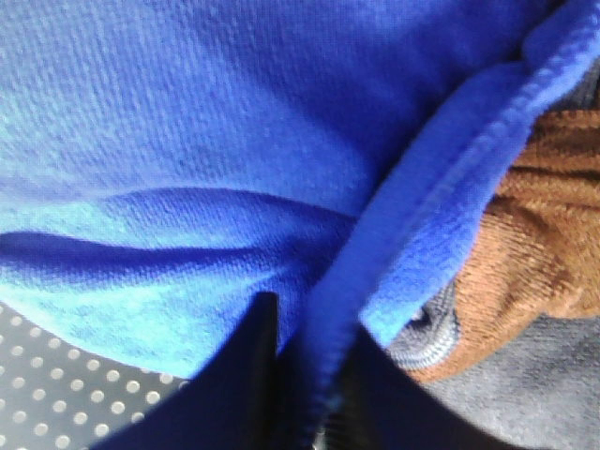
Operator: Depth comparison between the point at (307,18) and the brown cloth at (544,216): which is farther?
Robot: The brown cloth at (544,216)
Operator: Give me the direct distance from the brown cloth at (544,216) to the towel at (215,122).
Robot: 97 millimetres
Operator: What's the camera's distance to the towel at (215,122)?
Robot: 92 millimetres
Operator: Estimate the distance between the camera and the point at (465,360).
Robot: 155 millimetres
